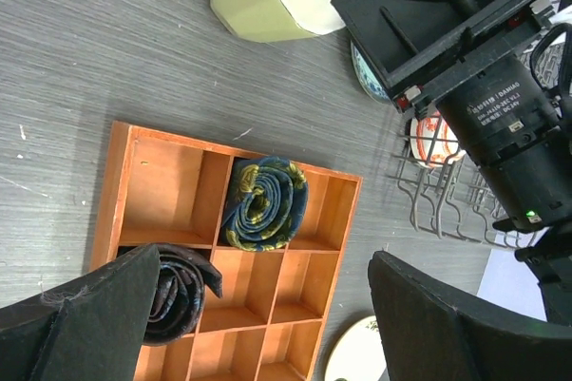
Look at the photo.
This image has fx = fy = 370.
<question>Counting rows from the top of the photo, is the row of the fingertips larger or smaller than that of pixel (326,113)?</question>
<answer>larger</answer>
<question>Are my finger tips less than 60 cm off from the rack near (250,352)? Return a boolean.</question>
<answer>true</answer>
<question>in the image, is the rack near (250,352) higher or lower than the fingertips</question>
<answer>lower</answer>
